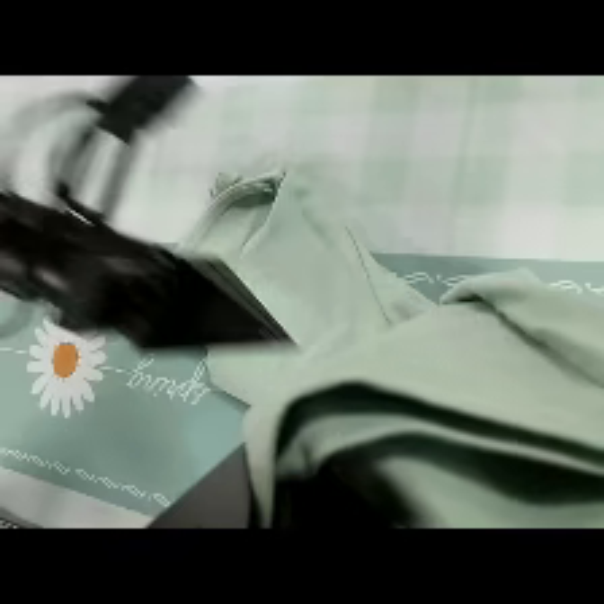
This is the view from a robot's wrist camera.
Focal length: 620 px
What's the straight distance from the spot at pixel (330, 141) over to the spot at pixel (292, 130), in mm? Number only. 40
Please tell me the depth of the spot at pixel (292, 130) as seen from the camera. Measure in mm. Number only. 553
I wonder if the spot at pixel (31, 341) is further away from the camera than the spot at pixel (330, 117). Yes.
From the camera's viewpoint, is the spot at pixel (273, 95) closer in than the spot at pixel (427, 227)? No.
